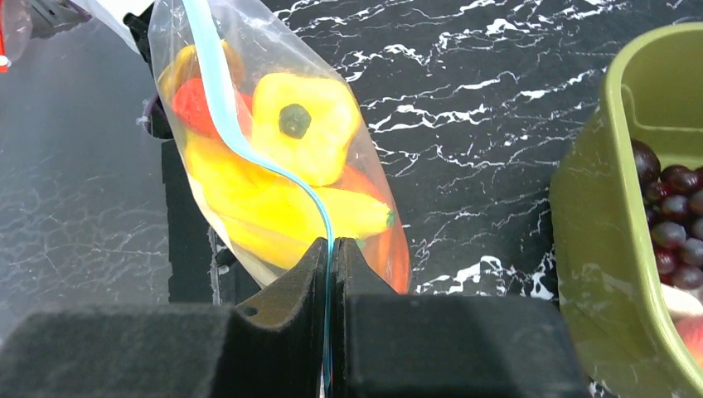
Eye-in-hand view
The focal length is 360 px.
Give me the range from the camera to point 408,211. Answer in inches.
15.7
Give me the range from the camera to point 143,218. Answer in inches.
17.0
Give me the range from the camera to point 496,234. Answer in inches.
14.9
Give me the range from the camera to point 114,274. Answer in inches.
15.9
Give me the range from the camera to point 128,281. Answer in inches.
15.7
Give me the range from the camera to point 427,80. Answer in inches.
18.6
